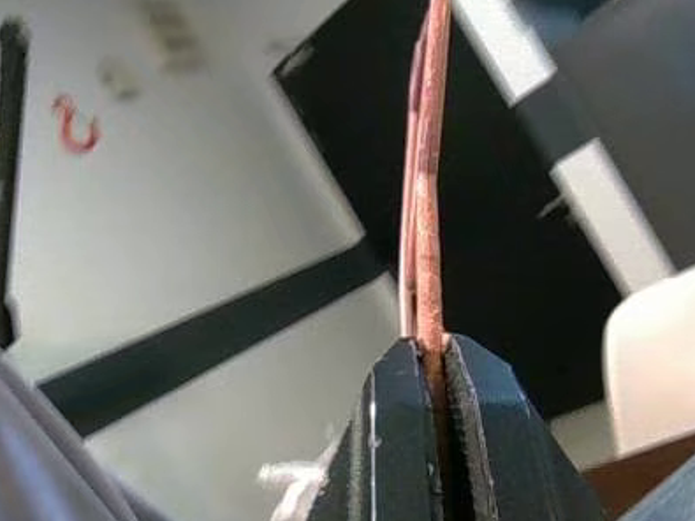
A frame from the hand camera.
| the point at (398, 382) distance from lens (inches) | 3.5 |
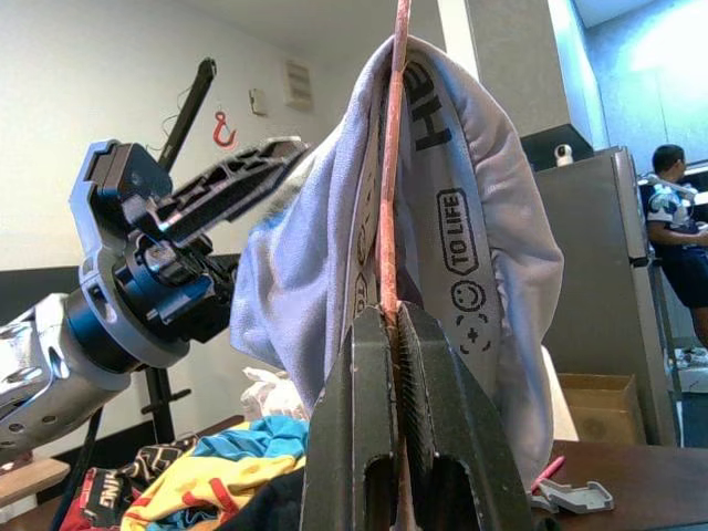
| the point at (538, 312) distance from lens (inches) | 6.6 |
